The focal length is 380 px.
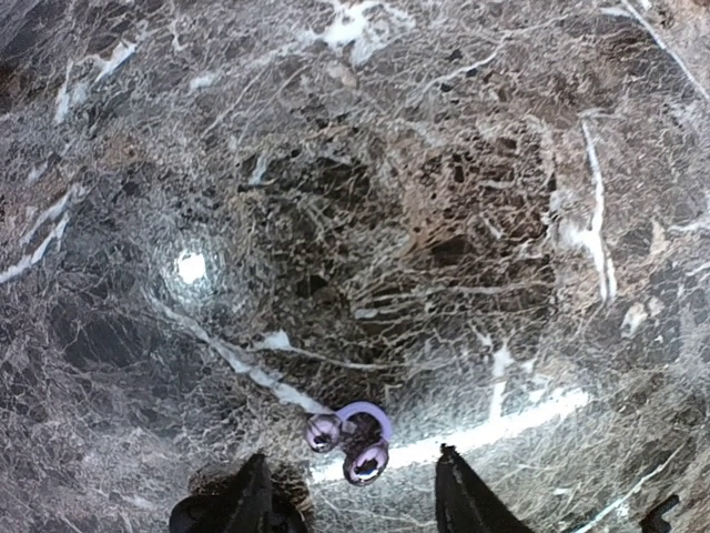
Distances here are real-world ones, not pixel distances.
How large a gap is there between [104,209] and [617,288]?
0.651 feet

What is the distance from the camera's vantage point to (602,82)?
121mm

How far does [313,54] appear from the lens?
0.383 feet

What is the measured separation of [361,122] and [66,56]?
0.13 m

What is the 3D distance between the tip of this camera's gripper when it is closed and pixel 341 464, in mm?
38

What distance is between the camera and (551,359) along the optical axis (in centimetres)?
12.7

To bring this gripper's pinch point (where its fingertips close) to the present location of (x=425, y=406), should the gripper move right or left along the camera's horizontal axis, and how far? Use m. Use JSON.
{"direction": "right", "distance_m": 0.026}

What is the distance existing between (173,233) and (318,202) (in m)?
0.05

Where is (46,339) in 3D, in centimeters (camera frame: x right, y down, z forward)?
(-12.1, 2.9, 11.9)

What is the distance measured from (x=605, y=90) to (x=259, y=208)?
0.481ft

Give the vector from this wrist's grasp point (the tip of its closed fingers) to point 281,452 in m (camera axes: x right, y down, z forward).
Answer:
(-0.026, 0.012, 0.033)

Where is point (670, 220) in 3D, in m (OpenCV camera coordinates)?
(0.145, -0.021, 0.126)

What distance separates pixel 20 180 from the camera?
0.376 feet

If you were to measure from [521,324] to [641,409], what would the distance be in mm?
87

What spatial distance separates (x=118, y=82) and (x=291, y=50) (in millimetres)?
67

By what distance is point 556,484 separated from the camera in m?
0.13

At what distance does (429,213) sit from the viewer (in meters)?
0.12

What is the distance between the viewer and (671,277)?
128 millimetres

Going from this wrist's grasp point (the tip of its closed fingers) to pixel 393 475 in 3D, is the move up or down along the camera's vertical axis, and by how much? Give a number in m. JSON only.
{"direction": "down", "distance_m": 0.024}

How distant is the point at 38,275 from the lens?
4.62 inches

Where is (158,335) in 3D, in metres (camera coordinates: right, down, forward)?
(-0.066, 0.024, 0.121)

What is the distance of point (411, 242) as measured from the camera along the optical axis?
12.2 centimetres
